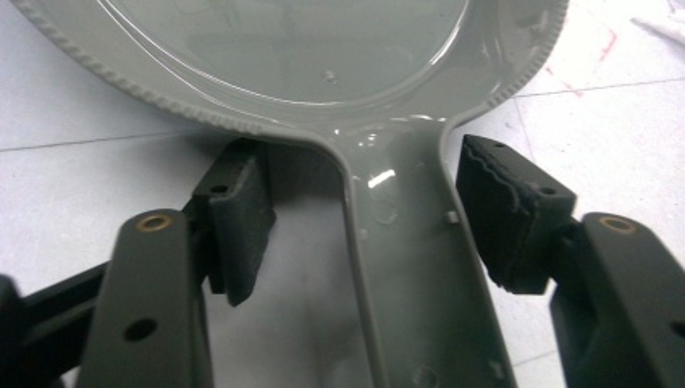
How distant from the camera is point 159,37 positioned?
0.10 m

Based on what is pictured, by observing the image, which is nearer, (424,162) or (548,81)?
(424,162)

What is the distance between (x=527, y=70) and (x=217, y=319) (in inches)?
4.71

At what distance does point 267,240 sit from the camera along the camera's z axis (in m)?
0.10

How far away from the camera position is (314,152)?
10.5 cm

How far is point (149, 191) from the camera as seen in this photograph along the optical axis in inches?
3.85

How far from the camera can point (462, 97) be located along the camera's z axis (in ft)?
0.36

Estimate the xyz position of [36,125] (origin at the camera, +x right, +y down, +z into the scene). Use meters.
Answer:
(-0.083, -0.019, 0.094)

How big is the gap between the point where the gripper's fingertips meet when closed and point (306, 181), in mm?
16

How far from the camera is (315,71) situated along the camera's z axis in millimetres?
111

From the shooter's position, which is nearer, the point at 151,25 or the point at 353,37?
the point at 151,25

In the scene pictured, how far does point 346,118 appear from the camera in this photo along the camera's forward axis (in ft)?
0.34

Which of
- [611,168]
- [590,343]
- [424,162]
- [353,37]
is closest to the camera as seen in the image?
[590,343]

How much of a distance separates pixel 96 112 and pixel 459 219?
103 mm

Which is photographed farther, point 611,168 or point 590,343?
point 611,168

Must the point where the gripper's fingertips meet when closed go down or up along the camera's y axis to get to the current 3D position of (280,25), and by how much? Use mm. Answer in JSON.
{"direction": "up", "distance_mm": 49}

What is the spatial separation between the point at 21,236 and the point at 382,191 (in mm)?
92

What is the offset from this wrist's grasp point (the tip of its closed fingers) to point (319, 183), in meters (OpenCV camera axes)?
(-0.012, 0.001, 0.002)

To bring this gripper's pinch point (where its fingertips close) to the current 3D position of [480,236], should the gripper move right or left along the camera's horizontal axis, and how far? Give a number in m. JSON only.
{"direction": "right", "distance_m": 0.030}

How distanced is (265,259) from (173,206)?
0.03m

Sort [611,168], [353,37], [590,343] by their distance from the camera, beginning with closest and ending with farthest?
[590,343] → [353,37] → [611,168]

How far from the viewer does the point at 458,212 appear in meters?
0.08

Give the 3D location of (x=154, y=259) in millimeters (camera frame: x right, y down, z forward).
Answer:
(-32, 11, 60)

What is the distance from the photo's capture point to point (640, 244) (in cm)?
6.5

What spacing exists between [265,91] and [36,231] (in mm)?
71

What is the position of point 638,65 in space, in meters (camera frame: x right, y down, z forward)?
(0.132, -0.057, 0.155)

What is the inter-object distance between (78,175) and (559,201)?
119 mm
